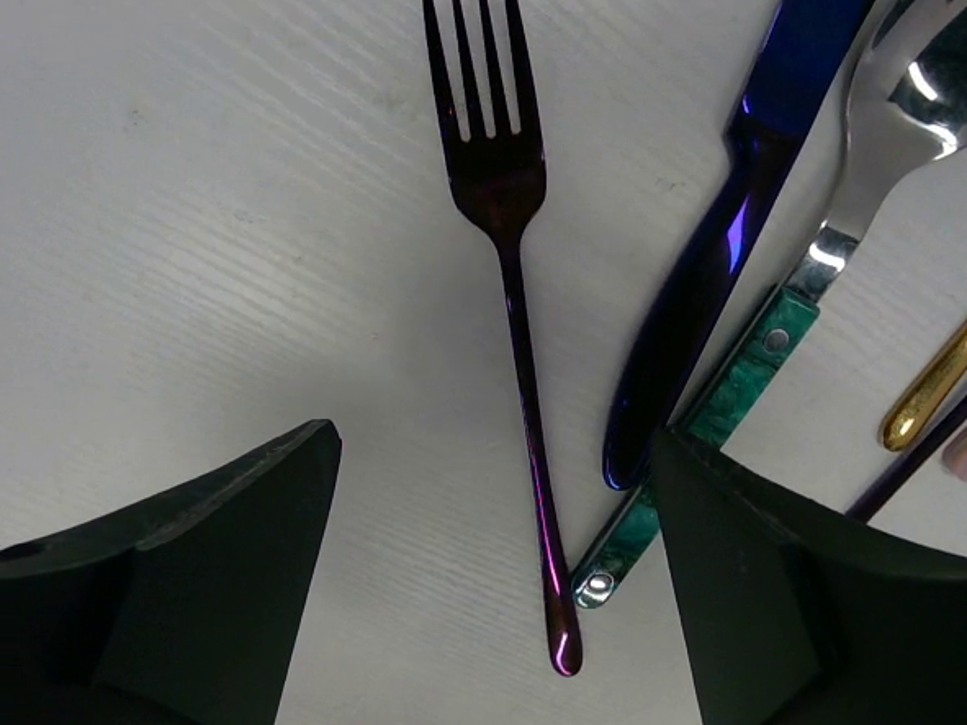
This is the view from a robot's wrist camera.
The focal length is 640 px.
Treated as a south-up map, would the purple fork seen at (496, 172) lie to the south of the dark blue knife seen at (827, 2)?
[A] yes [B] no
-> [B] no
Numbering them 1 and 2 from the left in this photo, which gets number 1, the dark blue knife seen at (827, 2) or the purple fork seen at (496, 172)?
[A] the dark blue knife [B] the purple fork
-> [B] the purple fork
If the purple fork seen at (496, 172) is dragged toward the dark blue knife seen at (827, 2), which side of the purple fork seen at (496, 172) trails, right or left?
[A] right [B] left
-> [B] left
